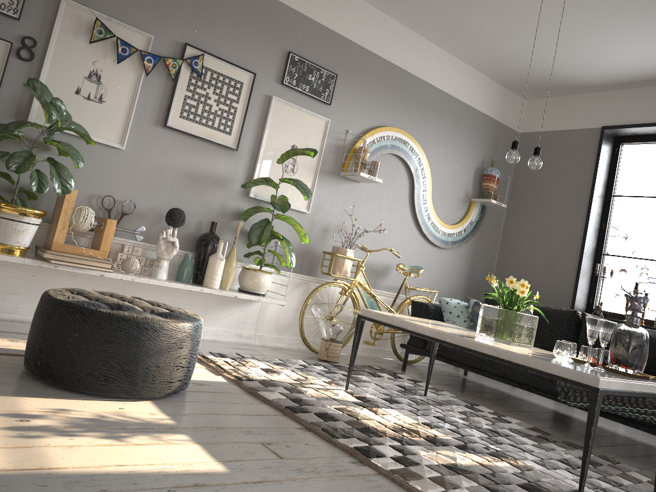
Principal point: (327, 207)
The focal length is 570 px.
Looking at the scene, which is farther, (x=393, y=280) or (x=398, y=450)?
(x=393, y=280)

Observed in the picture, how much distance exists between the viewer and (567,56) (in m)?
5.10

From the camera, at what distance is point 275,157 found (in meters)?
4.41

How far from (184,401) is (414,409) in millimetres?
1391

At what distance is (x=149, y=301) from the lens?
9.27 feet

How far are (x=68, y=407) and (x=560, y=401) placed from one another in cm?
284

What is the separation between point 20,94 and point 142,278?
131cm

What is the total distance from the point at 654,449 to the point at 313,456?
2.77m

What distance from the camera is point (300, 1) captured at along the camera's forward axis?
14.8ft

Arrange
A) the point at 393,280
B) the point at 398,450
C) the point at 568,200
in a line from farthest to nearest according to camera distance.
the point at 568,200
the point at 393,280
the point at 398,450

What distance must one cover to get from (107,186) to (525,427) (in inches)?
118

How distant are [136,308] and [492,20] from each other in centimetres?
374

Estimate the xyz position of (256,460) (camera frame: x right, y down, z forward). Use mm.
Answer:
(-245, 870, 1945)

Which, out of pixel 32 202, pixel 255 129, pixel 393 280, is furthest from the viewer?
pixel 393 280

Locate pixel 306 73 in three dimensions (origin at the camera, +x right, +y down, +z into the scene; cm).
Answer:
(-17, -107, 454)

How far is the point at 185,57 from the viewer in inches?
155

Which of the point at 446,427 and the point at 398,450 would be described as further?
the point at 446,427

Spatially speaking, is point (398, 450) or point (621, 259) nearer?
point (398, 450)

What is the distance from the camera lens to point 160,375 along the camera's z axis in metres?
2.35

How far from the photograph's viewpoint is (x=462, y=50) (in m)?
5.45

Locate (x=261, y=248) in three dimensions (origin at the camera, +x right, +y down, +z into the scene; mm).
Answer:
(-519, 318, 4396)

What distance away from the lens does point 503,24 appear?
15.6 feet

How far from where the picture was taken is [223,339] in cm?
420
